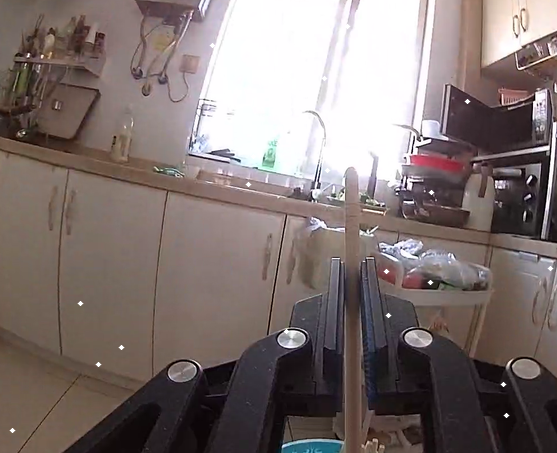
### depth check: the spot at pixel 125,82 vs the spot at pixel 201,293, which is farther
The spot at pixel 125,82 is the farther one.

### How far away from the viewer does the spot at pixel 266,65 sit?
The depth is 1.65 meters.

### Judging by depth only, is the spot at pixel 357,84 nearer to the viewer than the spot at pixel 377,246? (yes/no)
no

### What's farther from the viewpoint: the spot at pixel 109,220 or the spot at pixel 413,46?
The spot at pixel 413,46 is further away.

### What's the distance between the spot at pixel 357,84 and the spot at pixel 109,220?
Straight line: 1.36 meters.

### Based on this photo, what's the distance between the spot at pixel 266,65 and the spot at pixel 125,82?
My estimate is 0.72 meters.

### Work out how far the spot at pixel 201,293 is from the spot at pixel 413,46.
1.68 meters or so.

